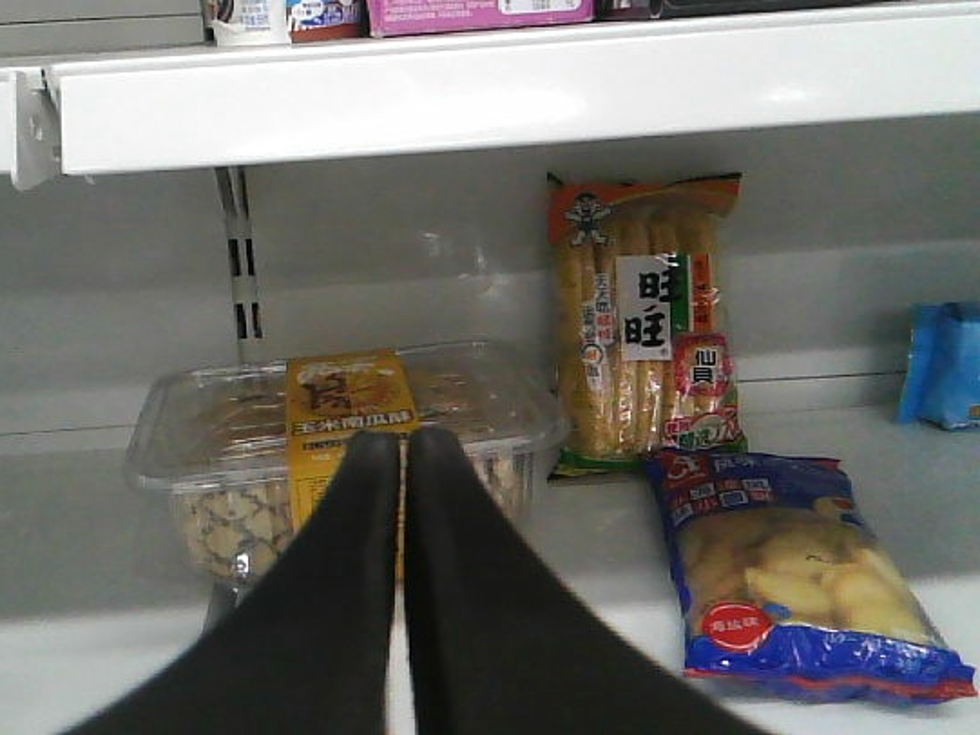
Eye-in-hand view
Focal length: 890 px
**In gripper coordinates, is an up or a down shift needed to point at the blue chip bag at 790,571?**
down

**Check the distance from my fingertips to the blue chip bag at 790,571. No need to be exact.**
15 inches

